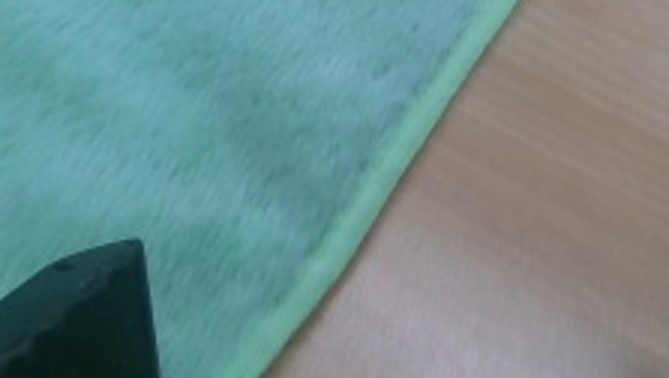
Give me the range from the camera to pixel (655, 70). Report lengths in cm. 14.5 cm
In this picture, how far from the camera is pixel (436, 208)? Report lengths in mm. 131 mm
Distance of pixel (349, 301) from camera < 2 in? nope
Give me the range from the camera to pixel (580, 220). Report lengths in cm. 12.7 cm
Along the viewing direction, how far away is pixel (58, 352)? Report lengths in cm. 6.8 cm
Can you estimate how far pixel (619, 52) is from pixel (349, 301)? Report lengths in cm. 8.7 cm
